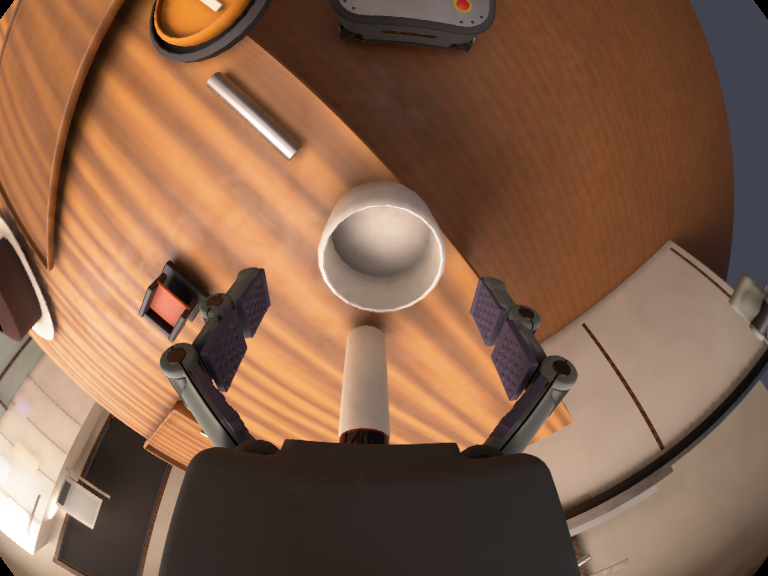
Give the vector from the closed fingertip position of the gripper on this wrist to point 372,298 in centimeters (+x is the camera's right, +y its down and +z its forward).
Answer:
(-0.3, 0.8, 9.3)

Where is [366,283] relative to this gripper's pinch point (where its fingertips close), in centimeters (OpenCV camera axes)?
(-0.9, -0.5, 11.0)

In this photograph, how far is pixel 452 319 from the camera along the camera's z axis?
0.298m

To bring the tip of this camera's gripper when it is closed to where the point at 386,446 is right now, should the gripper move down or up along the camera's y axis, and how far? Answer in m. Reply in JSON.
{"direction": "down", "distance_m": 0.032}

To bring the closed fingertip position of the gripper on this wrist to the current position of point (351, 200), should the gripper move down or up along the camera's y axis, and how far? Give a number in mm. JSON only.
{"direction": "up", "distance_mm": 60}

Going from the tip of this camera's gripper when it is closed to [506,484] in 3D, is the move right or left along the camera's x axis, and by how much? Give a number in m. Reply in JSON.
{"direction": "right", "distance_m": 0.029}

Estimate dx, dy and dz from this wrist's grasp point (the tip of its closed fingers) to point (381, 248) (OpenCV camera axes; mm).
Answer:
(4, -36, 108)

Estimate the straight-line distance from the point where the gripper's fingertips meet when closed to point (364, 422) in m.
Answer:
0.106

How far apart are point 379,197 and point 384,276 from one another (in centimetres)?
10.1

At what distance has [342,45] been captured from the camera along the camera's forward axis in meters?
0.654

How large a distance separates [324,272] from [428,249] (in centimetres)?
9.6

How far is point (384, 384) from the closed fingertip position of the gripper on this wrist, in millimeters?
117

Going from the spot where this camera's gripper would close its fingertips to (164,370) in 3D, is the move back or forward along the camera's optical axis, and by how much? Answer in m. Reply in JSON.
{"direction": "back", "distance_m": 0.070}

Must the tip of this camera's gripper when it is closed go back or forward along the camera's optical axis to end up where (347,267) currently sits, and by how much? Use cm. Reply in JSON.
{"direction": "forward", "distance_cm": 11.2}

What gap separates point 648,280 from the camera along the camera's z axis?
1050 millimetres

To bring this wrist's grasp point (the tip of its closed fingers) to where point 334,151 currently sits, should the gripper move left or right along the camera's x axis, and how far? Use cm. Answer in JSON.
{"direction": "left", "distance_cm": 3.3}

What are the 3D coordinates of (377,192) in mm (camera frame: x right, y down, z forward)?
(-4, -65, 185)

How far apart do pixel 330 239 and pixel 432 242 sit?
0.086 metres

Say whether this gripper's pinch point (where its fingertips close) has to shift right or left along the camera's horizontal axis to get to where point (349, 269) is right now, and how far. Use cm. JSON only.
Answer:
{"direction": "left", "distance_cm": 2.5}

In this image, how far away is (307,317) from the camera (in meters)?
0.291
